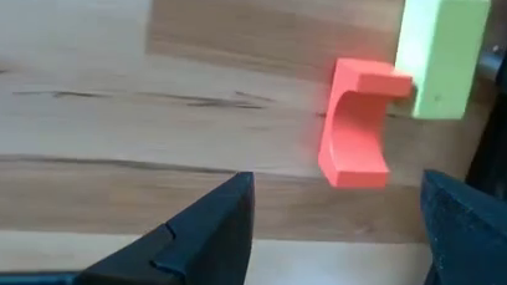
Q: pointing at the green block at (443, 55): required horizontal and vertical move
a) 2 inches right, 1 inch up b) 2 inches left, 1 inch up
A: a
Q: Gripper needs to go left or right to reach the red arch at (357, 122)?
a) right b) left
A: a
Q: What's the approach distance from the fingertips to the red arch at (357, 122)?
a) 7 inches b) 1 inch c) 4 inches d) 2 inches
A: c
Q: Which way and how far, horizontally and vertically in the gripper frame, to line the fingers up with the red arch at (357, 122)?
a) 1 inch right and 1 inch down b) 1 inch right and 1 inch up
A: a
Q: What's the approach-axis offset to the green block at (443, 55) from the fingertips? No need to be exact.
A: 4 inches
